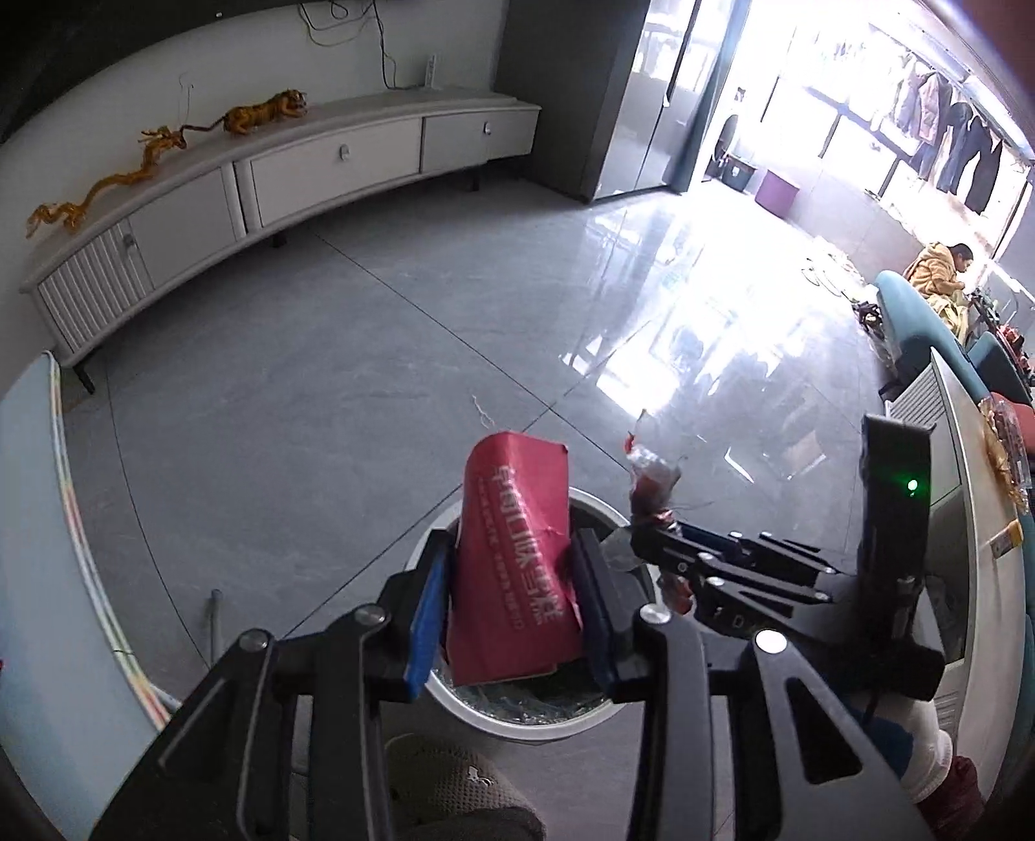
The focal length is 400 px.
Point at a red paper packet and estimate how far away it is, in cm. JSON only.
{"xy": [518, 550], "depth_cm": 9.9}
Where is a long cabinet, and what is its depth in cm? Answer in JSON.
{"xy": [292, 175], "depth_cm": 77.1}
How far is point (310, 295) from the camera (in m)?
0.882
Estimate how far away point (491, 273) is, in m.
1.034
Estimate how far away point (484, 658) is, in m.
0.090
